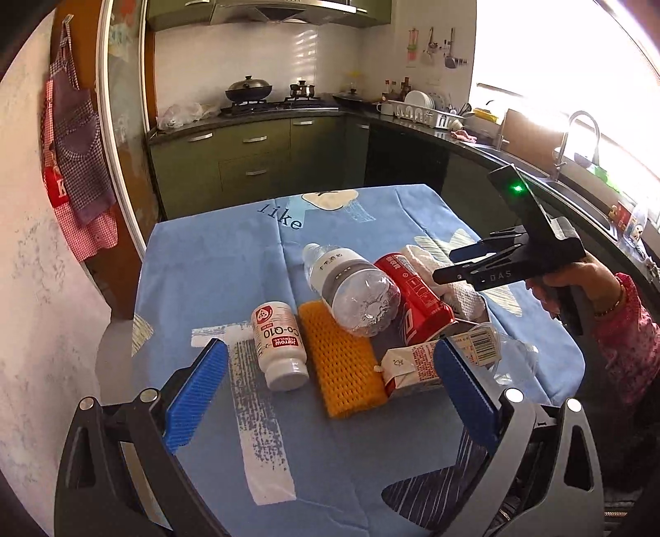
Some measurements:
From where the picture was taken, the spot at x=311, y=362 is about 10.0 in away.
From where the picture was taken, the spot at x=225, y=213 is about 17.8 in away.
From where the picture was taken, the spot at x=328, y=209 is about 18.7 in away.
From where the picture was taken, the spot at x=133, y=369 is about 8.8 in away.
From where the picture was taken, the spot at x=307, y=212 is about 18.2 in away.
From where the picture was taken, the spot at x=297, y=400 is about 8.8 in away.
